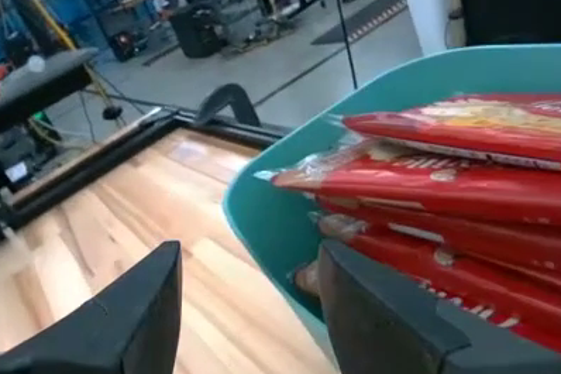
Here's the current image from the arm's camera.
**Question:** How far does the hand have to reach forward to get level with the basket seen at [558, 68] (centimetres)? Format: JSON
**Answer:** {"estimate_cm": 14.0}

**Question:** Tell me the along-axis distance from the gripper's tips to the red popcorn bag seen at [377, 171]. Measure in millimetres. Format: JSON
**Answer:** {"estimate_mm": 101}

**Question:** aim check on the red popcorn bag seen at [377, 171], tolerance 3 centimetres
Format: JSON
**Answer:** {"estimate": false}

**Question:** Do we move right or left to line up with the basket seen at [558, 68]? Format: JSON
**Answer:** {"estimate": "right"}

